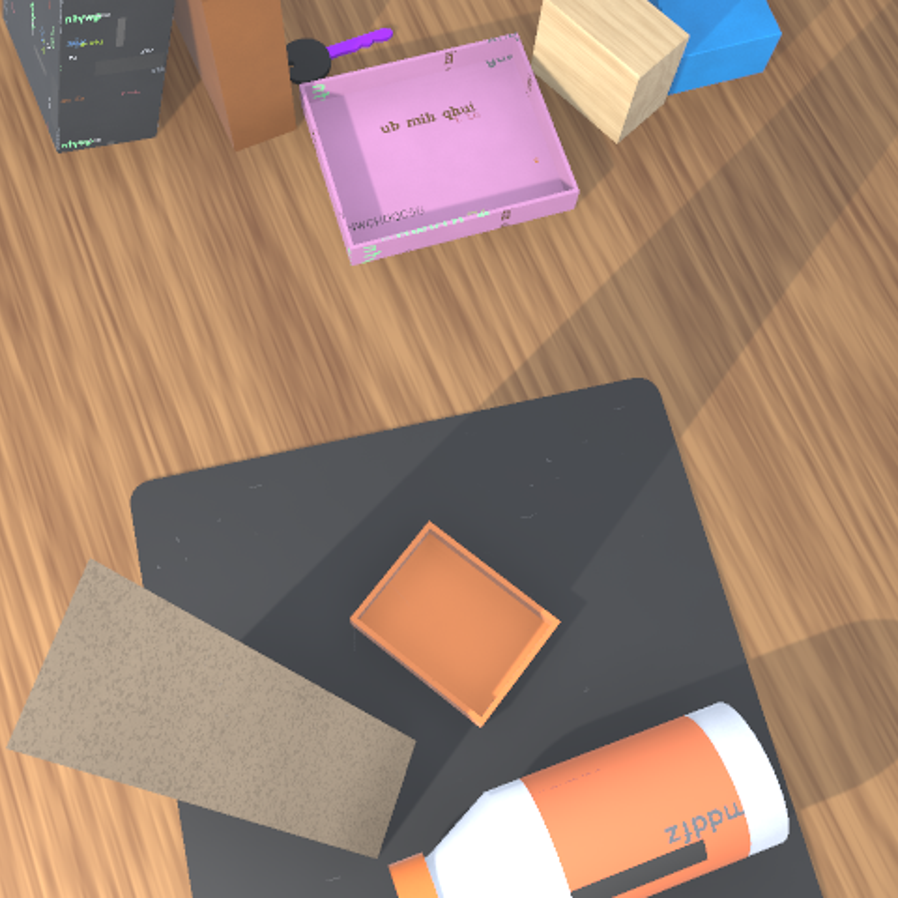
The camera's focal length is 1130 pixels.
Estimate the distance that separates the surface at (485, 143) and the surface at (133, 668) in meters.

0.34 m

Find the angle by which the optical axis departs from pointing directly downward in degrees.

19°

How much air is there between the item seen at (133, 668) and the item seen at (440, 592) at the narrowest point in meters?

0.02 m

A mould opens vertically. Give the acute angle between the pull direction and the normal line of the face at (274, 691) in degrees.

66°

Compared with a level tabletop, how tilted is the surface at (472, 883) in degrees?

27°

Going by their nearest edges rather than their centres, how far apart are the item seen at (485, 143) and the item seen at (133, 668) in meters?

0.19 m

